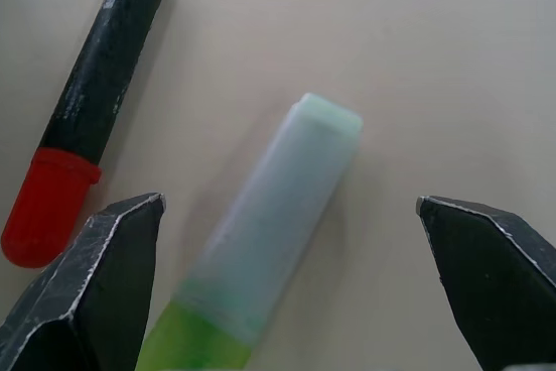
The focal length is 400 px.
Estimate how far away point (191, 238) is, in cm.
12.4
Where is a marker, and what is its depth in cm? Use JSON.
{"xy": [86, 112], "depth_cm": 12.6}
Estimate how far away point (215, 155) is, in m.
0.14
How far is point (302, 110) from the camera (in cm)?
13.2
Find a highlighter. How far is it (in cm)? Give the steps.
Pixel: (273, 233)
Edges: (210, 240), (285, 288)
Size in the image = sqrt((285 - 210)^2 + (288 - 240)^2) = 89 px
Actual size ≈ 2.6 cm
Depth = focal length * actual size / size in the image = 400 * 2.6 / 89 = 11.7 cm
